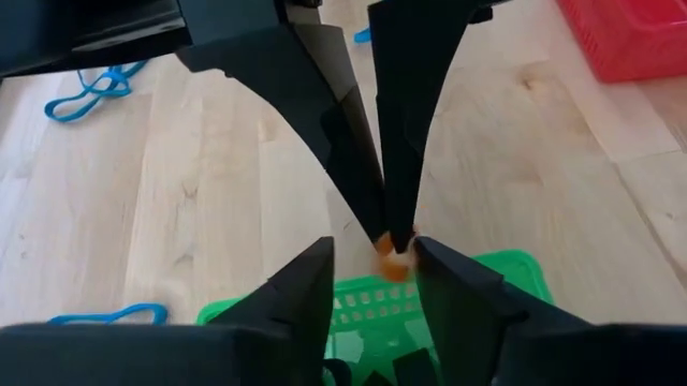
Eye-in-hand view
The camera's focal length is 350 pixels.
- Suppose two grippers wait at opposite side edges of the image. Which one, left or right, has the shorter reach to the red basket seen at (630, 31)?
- right
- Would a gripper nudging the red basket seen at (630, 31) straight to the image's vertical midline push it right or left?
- left
